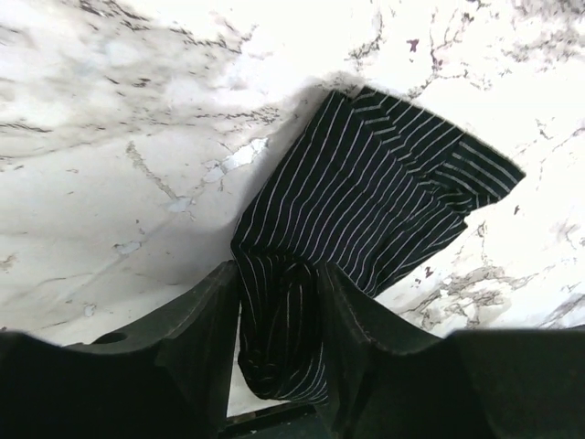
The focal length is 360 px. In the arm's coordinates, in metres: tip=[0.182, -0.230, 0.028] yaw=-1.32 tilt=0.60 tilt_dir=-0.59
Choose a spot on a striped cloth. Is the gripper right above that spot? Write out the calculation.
Striped cloth: at (375, 189)
Spot straight below the gripper: (279, 269)
Gap right in the picture ≈ 0.052 m
Gap up in the picture ≈ 0.023 m
Picture right, in the arm's axes = (cos(yaw), sin(yaw)) = (cos(-1.32), sin(-1.32)) = (0.248, -0.969)
Picture up, in the arm's axes = (-sin(yaw), cos(yaw)) = (0.969, 0.248)
Move = gap right · picture right + gap up · picture up = 0.052 · (0.248, -0.969) + 0.023 · (0.969, 0.248) = (0.035, -0.045) m
Goal = tip + move = (0.182, -0.230) + (0.035, -0.045) = (0.217, -0.275) m
Distance to move = √(0.035² + (-0.045)²) = 0.057 m
Lined up (within 0.02 m)? 0.057 ≥ 0.02, so no
